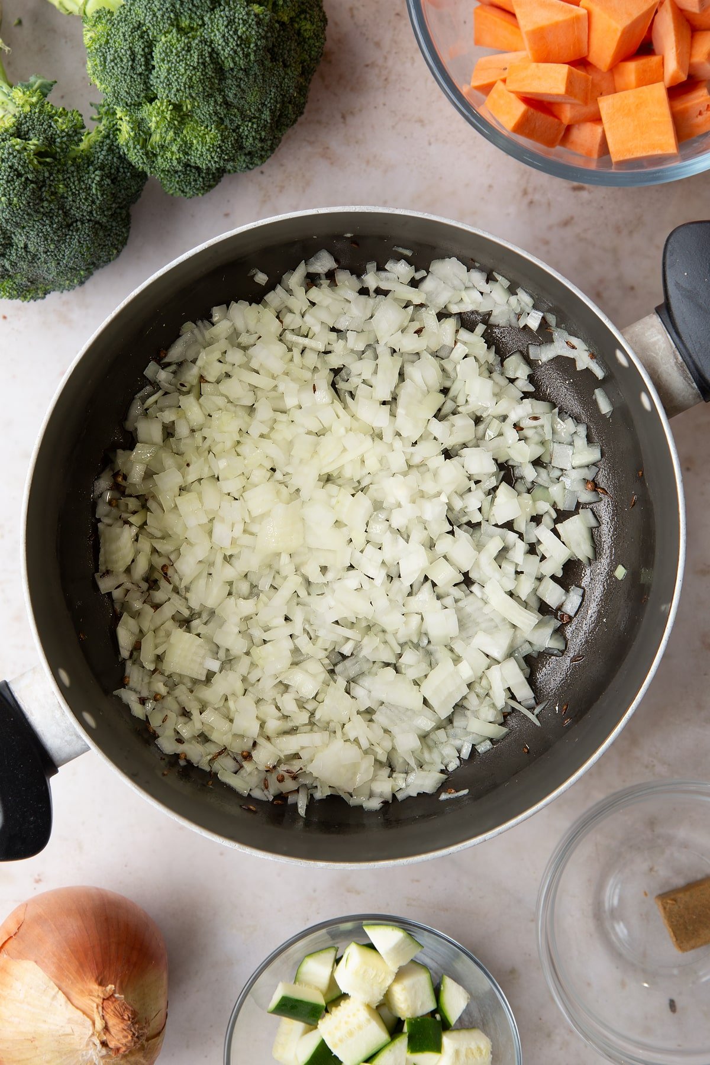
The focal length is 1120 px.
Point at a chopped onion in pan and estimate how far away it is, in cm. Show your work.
Location: (346, 529)
Edge pixels: (244, 793), (452, 261)
Size in the image = sqrt((452 - 244)**2 + (793 - 261)**2) = 571 px
True size ~ 24.1 cm
Distance = focal length * true size / size in the image = 1120 * 24.1 / 571 = 47.3 cm
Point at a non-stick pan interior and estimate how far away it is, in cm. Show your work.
Location: (564, 678)
Edge pixels: (37, 460), (660, 631)
Size in the image = sqrt((660 - 37)**2 + (631 - 460)**2) = 646 px
True size ~ 26.5 cm
Distance = focal length * true size / size in the image = 1120 * 26.5 / 646 = 45.9 cm
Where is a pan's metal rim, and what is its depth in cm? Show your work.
Location: (671, 609)
Edge pixels: (341, 865), (404, 210)
Size in the image = sqrt((404 - 341)**2 + (865 - 210)**2) = 658 px
True size ~ 25.1 cm
Distance = focal length * true size / size in the image = 1120 * 25.1 / 658 = 42.7 cm
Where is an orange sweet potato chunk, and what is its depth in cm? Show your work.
Location: (549, 82)
Edge pixels: (508, 76), (591, 89)
Size in the image = sqrt((591 - 508)**2 + (89 - 76)**2) = 84 px
True size ~ 3.2 cm
Distance = focal length * true size / size in the image = 1120 * 3.2 / 84 = 42.7 cm
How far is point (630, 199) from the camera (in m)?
0.490
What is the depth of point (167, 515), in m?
0.469
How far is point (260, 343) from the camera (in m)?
0.472
